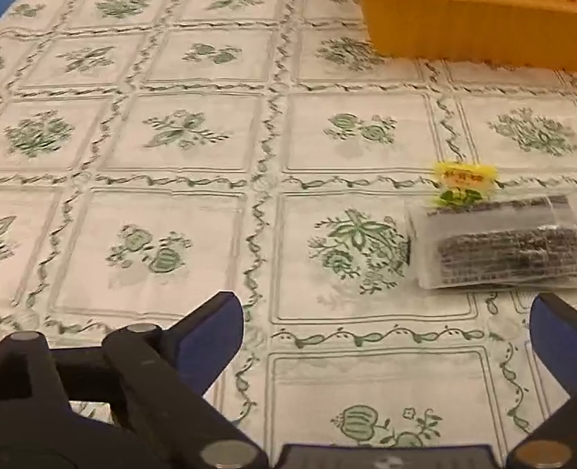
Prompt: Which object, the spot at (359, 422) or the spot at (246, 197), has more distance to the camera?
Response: The spot at (246, 197), I'd say.

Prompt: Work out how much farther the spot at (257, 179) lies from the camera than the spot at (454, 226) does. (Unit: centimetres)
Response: 5.4 cm.

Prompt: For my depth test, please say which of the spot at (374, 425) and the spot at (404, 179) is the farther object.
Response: Looks like the spot at (404, 179).

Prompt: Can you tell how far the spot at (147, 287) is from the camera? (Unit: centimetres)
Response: 22.9 cm, roughly.

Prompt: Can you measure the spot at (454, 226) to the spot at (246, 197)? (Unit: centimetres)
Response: Estimated: 10.1 cm.

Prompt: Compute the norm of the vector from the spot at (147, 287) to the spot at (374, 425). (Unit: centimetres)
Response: Around 11.1 cm.

